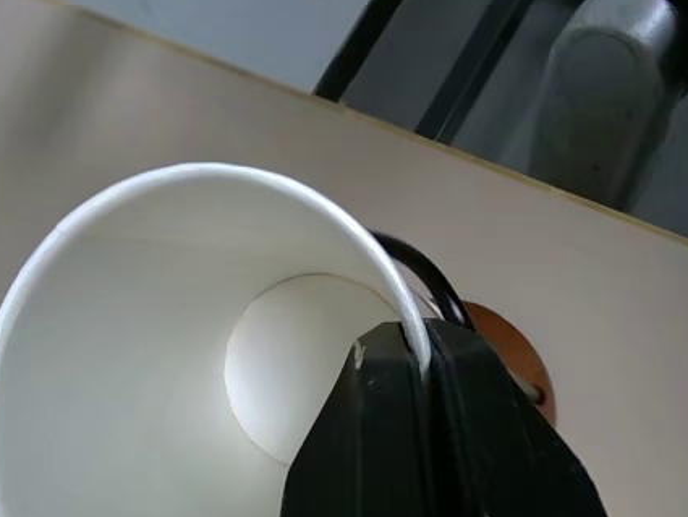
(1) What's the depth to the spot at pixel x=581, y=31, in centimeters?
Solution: 38.4 cm
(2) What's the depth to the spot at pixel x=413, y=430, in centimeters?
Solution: 6.5 cm
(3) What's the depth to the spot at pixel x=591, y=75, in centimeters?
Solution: 39.5 cm
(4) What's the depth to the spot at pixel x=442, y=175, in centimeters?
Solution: 33.2 cm
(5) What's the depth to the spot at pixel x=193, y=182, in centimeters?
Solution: 8.5 cm
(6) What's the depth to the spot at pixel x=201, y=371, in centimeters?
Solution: 14.3 cm
